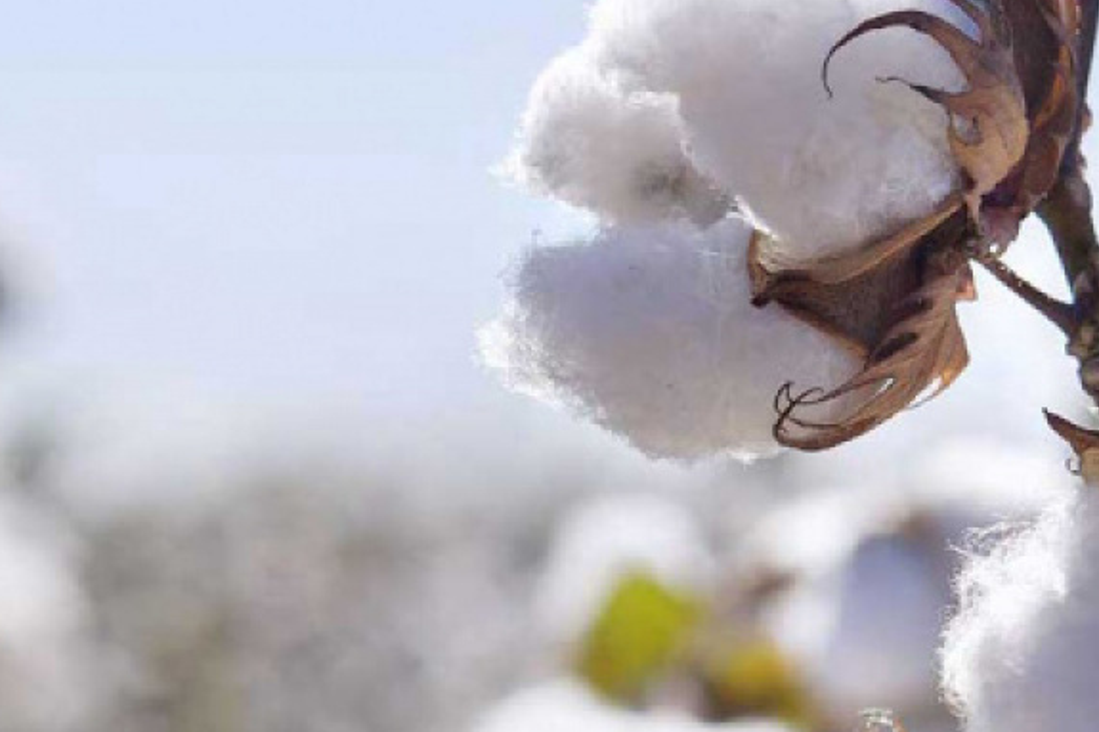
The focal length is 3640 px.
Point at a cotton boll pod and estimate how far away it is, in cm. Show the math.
Pixel: (658, 339)
Opposite edges: (509, 304), (845, 377)
Size in pixels = √((845 − 509)² + (377 − 304)²) = 344 px
Physical size ≈ 4.1 cm
Distance from the camera = focal length × physical size / size in pixels = 3640 × 4.1 / 344 = 43.4 cm
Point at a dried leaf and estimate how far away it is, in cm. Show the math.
Pixel: (887, 366)
Opposite edges: (794, 448), (971, 287)
Size in pixels = √((971 − 794)² + (448 − 287)²) = 239 px
Physical size ≈ 2.9 cm
Distance from the camera = focal length × physical size / size in pixels = 3640 × 2.9 / 239 = 44.2 cm
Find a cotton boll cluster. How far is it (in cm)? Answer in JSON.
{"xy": [736, 140], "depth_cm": 40.9}
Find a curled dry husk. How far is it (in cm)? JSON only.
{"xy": [991, 172], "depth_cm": 42.1}
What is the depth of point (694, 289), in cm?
43.4
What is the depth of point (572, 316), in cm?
43.4
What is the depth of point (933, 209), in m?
0.421
